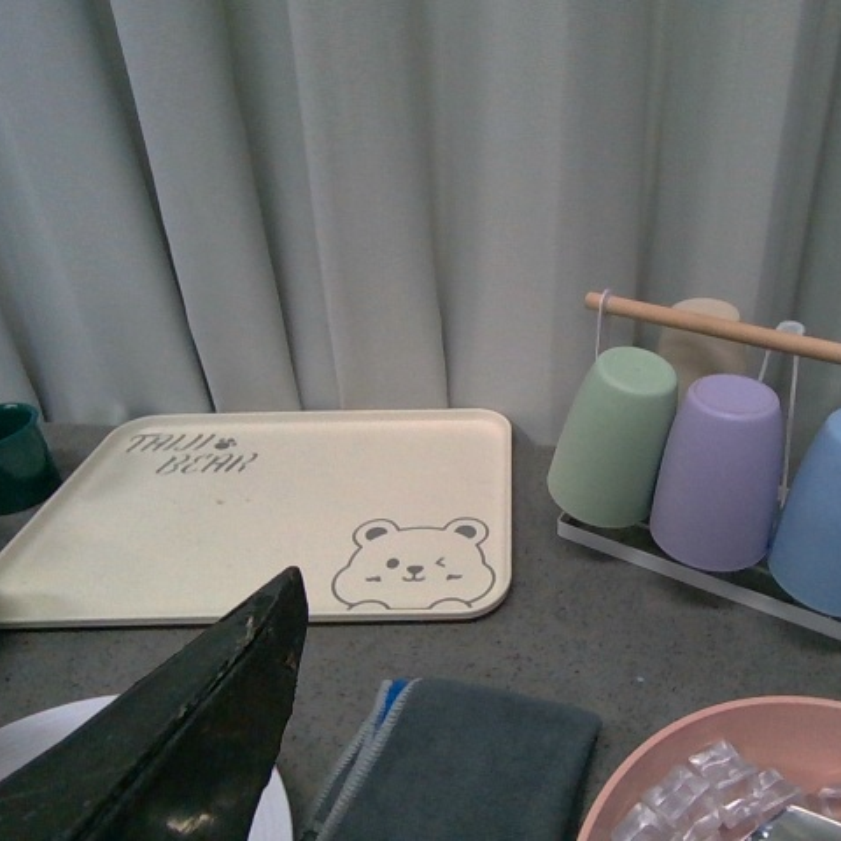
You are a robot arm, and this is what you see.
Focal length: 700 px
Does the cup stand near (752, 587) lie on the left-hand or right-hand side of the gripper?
right
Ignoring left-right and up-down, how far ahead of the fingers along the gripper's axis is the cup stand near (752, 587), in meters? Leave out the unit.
0.28
